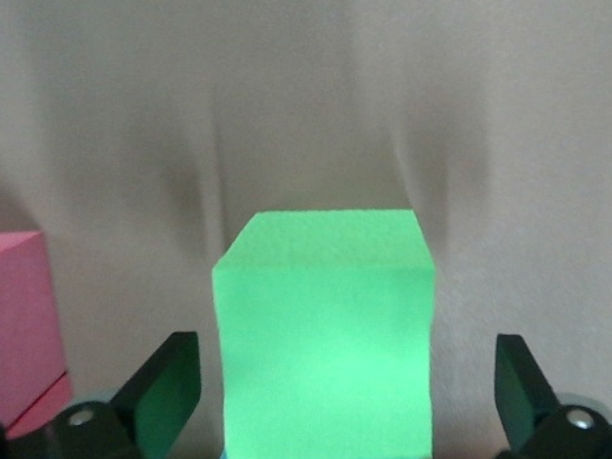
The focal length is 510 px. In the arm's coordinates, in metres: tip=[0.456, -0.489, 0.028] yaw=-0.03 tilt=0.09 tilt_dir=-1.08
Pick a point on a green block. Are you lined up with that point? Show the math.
Green block: pixel (323, 347)
Where the gripper would land: (347, 367)
Gap right in the picture ≈ -0.005 m
Gap up in the picture ≈ 0.025 m
Picture right, in the arm's axes = (cos(yaw), sin(yaw)) = (cos(-0.03), sin(-0.03)) = (1.000, -0.030)
Picture up, in the arm's axes = (-sin(yaw), cos(yaw)) = (0.030, 1.000)
Move = gap right × picture right + gap up × picture up = -0.005 × (1.000, -0.030) + 0.025 × (0.030, 1.000) = (-0.004, 0.025) m
Goal = tip + move = (0.456, -0.489) + (-0.004, 0.025) = (0.452, -0.464) m
Distance to move = √((-0.004)² + 0.025²) = 0.025 m
Lined up (within 0.02 m)? 0.025 ≥ 0.02, so no
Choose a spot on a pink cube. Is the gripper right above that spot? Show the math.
Pink cube: pixel (3, 327)
Where the gripper would land: (347, 367)
Gap right in the picture ≈ -0.113 m
Gap up in the picture ≈ 0.014 m
Picture right, in the arm's axes = (cos(yaw), sin(yaw)) = (cos(-0.03), sin(-0.03)) = (1.000, -0.030)
Picture up, in the arm's axes = (-sin(yaw), cos(yaw)) = (0.030, 1.000)
Move = gap right × picture right + gap up × picture up = -0.113 × (1.000, -0.030) + 0.014 × (0.030, 1.000) = (-0.113, 0.017) m
Goal = tip + move = (0.456, -0.489) + (-0.113, 0.017) = (0.343, -0.472) m
Distance to move = √((-0.113)² + 0.017²) = 0.114 m
Lined up (within 0.02 m)? 0.114 ≥ 0.02, so no
